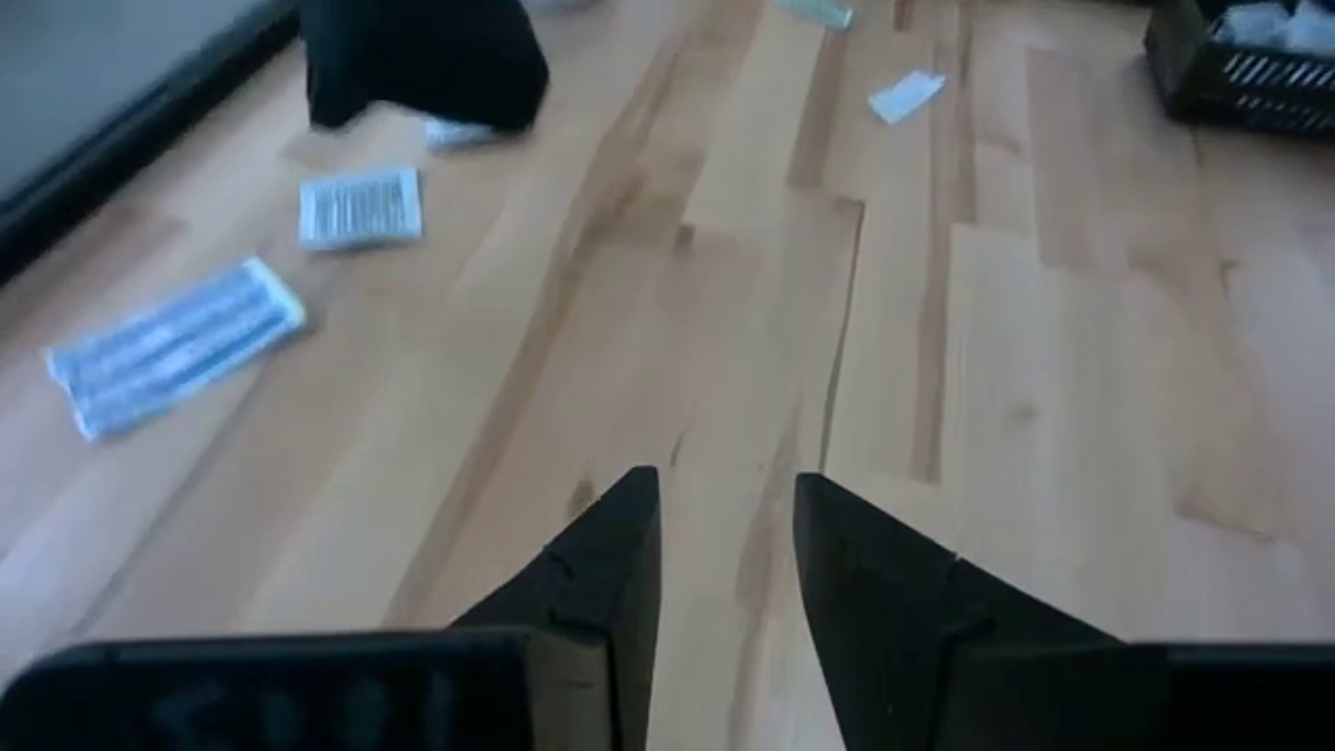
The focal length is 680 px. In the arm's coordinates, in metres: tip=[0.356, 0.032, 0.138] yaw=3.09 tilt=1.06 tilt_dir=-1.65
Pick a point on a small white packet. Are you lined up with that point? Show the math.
Small white packet: at (359, 207)
Spot straight below the gripper: (684, 715)
Gap right in the image ≈ -0.160 m
Gap up in the image ≈ 0.222 m
Image right, in the arm's axes = (cos(yaw), sin(yaw)) = (cos(3.09), sin(3.09)) = (-0.999, 0.052)
Image up, in the arm's axes = (-sin(yaw), cos(yaw)) = (-0.052, -0.999)
Move = gap right · image right + gap up · image up = -0.160 · (-0.999, 0.052) + 0.222 · (-0.052, -0.999) = (0.148, -0.230) m
New position = tip + move = (0.356, 0.032) + (0.148, -0.230) = (0.504, -0.198) m
Length of the move = √(0.148² + (-0.230)²) = 0.274 m
Lined up (within 0.02 m)? 0.274 ≥ 0.02, so no
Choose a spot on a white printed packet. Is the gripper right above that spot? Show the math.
White printed packet: at (128, 372)
Spot straight below the gripper: (684, 715)
Gap right in the image ≈ -0.225 m
Gap up in the image ≈ 0.121 m
Image right, in the arm's axes = (cos(yaw), sin(yaw)) = (cos(3.09), sin(3.09)) = (-0.999, 0.052)
Image up, in the arm's axes = (-sin(yaw), cos(yaw)) = (-0.052, -0.999)
Move = gap right · image right + gap up · image up = -0.225 · (-0.999, 0.052) + 0.121 · (-0.052, -0.999) = (0.218, -0.133) m
New position = tip + move = (0.356, 0.032) + (0.218, -0.133) = (0.574, -0.101) m
Length of the move = √(0.218² + (-0.133)²) = 0.255 m
Lined up (within 0.02 m)? 0.255 ≥ 0.02, so no
